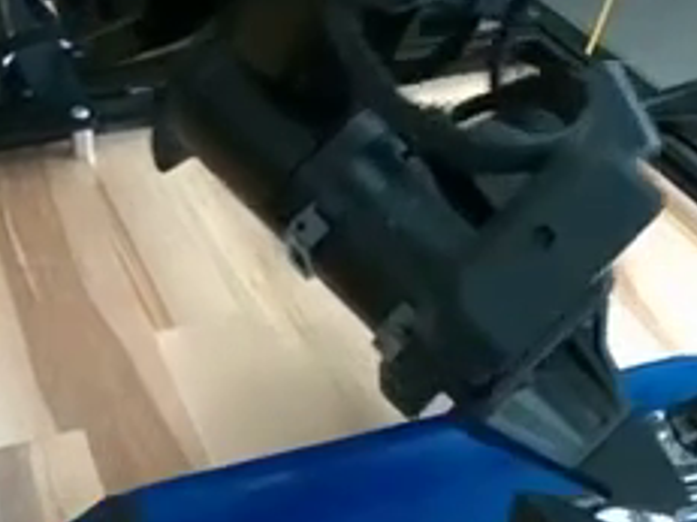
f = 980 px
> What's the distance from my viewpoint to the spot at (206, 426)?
15.8 in
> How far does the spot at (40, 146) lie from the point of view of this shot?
21.6 in
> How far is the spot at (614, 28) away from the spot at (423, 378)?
107.1 in
